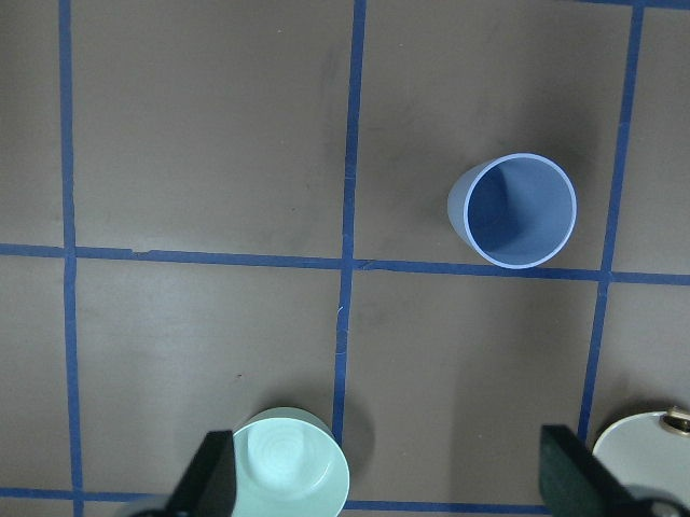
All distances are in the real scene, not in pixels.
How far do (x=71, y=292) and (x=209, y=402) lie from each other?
158 millimetres

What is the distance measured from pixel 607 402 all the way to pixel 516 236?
204 millimetres

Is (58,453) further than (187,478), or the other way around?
(58,453)

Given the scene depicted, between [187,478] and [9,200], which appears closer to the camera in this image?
[187,478]

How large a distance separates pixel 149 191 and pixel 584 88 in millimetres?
385

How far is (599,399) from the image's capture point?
18.77 inches

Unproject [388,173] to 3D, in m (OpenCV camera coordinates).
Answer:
(0.036, -0.074, 0.437)

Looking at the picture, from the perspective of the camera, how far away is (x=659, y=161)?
0.441 m

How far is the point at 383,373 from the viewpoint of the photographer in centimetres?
46.7

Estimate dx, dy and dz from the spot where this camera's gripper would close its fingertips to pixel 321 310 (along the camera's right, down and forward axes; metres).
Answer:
(-0.035, -0.010, 0.295)

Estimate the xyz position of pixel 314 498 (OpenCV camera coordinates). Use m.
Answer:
(-0.031, 0.228, 0.475)

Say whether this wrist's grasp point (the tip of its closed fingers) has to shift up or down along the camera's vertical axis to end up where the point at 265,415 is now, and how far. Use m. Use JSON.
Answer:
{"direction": "down", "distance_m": 0.081}

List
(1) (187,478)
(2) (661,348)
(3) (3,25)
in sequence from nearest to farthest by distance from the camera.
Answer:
1. (1) (187,478)
2. (3) (3,25)
3. (2) (661,348)

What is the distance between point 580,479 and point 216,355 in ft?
1.266

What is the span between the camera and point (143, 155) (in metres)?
0.430

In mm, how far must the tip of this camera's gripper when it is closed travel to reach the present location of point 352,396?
318

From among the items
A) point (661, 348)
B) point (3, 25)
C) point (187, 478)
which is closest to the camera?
point (187, 478)

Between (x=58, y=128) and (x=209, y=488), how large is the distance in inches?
15.98

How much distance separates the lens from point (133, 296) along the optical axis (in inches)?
17.68

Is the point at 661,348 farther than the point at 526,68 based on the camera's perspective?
Yes

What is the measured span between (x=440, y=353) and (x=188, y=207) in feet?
0.863

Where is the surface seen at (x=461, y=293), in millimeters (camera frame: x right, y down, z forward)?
(104, 32, 457)

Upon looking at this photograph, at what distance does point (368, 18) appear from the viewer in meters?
0.416

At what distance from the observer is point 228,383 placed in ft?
1.525

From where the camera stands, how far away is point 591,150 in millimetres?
438

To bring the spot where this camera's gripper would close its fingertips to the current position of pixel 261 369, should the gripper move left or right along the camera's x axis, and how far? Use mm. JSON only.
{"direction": "left", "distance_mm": 91}

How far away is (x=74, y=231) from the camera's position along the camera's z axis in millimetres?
438
